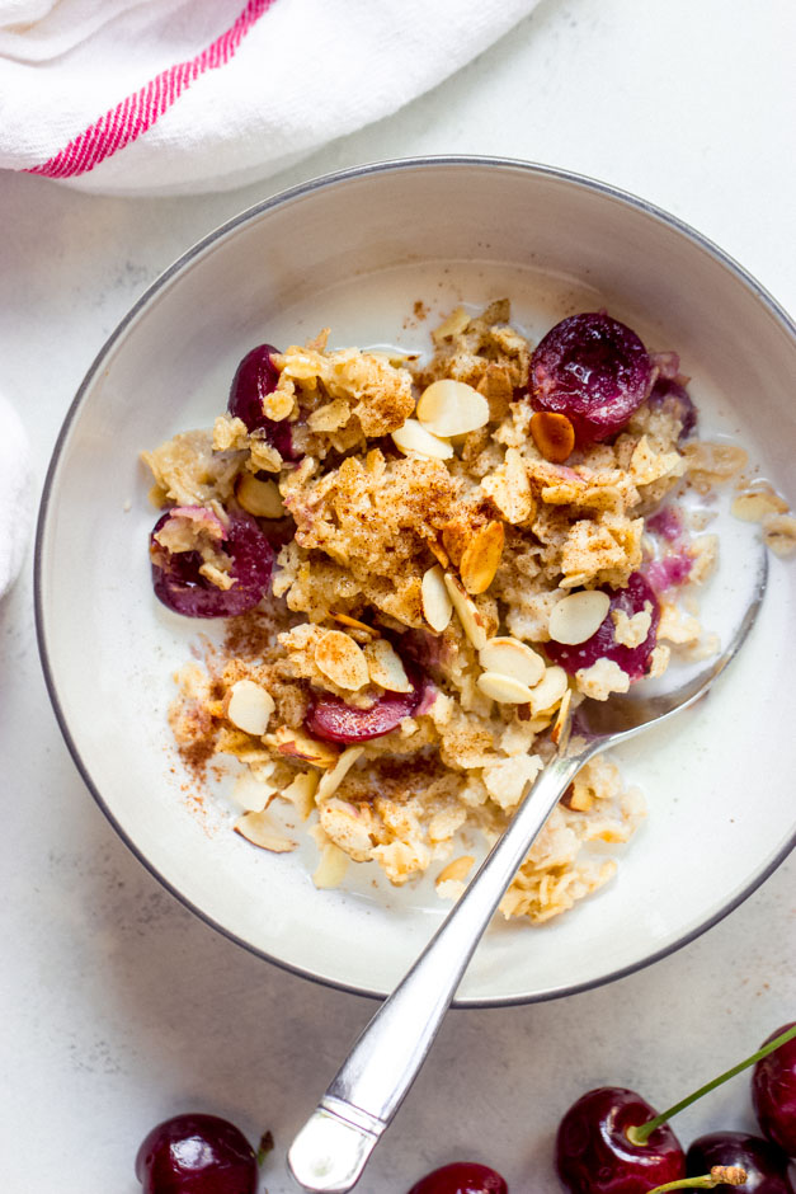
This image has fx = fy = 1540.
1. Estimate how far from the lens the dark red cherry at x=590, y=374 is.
29.5 centimetres.
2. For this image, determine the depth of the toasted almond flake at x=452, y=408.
29.4 centimetres.
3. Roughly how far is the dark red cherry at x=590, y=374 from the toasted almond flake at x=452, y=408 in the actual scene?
2.7 centimetres.
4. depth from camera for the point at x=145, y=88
29.8 centimetres.
